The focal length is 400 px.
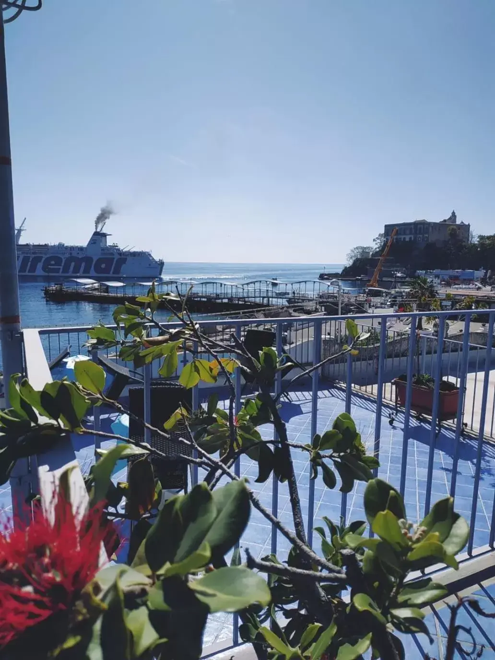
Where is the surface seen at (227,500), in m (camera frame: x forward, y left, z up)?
(0.36, 0.02, -0.15)

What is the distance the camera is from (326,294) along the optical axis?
96.0 feet

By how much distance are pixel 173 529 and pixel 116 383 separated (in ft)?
8.10

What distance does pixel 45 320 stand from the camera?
98.6 ft

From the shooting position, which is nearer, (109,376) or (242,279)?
(109,376)

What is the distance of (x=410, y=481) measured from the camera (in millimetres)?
3936

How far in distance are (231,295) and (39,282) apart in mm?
25330

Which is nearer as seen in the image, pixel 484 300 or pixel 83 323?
pixel 484 300

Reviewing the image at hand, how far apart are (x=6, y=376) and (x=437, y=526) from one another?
1417 millimetres

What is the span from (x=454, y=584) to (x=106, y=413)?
165 inches

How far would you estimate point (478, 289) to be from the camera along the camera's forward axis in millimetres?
29859

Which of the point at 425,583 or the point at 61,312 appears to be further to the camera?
the point at 61,312

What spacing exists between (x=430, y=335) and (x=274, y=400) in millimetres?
4979

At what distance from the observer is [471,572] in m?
1.82

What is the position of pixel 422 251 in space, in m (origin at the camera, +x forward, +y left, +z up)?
(59.44, -25.86, 11.60)

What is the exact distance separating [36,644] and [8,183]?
1.82m

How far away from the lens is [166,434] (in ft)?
2.91

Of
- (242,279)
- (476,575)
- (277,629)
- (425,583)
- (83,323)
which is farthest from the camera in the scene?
(242,279)

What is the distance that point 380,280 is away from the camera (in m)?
46.8

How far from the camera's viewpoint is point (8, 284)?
1.71 m

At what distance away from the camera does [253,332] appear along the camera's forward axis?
2.64m

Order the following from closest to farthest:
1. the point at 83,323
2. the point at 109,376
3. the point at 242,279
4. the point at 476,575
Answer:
the point at 476,575 < the point at 109,376 < the point at 83,323 < the point at 242,279

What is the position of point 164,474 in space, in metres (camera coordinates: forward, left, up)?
(2.57, 0.53, -0.92)
